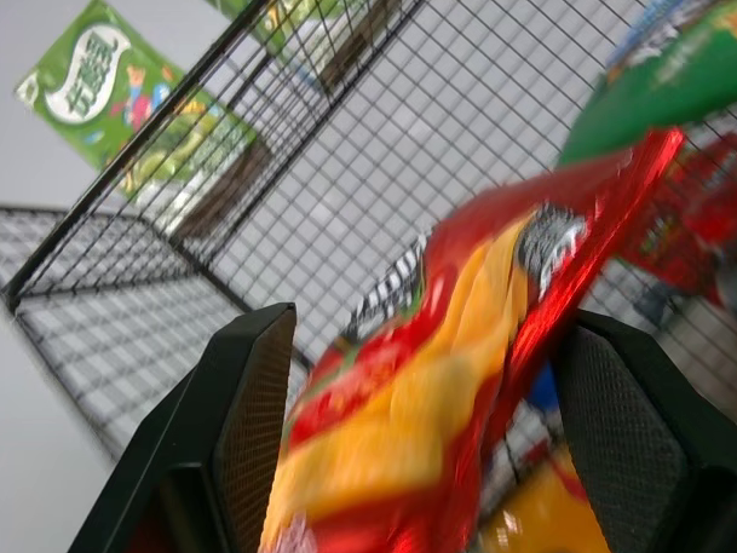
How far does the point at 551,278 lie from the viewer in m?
0.087

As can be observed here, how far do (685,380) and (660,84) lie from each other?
155 mm

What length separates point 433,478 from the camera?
0.294ft

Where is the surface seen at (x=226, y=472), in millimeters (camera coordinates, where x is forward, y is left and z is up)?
(65, 19, -27)

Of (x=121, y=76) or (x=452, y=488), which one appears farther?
(x=121, y=76)

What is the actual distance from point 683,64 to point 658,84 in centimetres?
1.1

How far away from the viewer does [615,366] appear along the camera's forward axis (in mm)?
75

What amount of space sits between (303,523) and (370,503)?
0.021m

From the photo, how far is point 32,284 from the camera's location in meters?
0.184

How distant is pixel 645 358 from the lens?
7.4 centimetres

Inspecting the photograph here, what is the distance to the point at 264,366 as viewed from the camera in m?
0.081

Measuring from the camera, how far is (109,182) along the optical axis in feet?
0.562

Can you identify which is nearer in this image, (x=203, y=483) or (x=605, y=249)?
(x=203, y=483)

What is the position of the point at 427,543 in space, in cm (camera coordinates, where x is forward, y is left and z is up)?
(9.1, -1.1, -5.1)

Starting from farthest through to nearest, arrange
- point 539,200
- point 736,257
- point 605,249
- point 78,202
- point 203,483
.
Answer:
point 736,257 → point 78,202 → point 539,200 → point 605,249 → point 203,483

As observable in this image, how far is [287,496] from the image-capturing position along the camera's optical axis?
112 millimetres

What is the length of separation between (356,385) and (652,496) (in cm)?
7.6

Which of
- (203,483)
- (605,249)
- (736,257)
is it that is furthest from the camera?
(736,257)

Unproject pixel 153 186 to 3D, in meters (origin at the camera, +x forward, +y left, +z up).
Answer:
(0.272, 0.122, 0.051)

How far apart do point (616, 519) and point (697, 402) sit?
0.024 metres

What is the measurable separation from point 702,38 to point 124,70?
273 mm

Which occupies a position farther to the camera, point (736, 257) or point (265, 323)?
point (736, 257)

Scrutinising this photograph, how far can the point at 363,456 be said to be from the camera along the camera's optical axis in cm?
10.0
